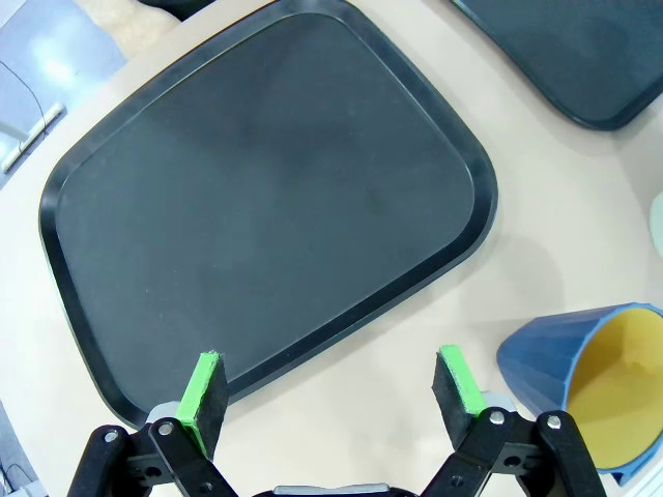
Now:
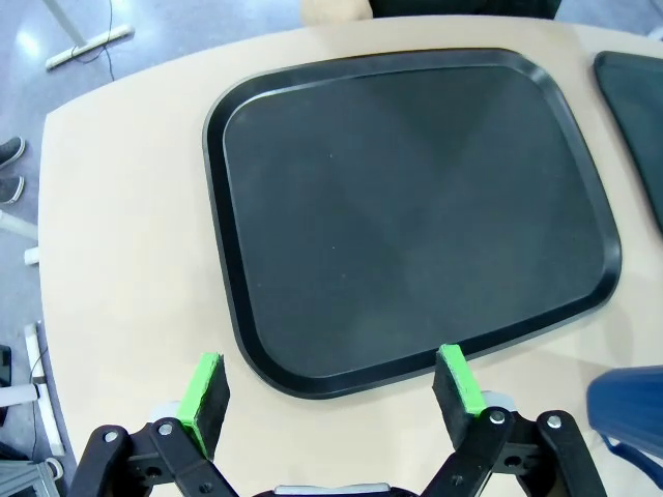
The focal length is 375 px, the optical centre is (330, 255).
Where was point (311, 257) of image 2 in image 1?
[132, 302]
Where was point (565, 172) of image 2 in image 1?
[382, 99]
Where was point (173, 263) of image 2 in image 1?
[54, 339]
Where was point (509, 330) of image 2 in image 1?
[341, 317]
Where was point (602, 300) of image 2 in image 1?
[471, 240]
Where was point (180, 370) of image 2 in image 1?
[84, 424]
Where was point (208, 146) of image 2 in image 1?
[42, 236]
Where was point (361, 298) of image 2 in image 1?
[179, 328]
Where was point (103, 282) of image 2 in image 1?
[23, 368]
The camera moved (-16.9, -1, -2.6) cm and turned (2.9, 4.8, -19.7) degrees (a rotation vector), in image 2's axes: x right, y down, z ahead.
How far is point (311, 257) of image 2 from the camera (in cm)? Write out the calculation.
In image 1: (132, 302)
Lens distortion: too large to triangulate
Depth ~ 27.8 cm
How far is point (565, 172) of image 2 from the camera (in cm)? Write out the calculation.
In image 1: (382, 99)
Lens distortion: too large to triangulate
Depth ~ 30.0 cm
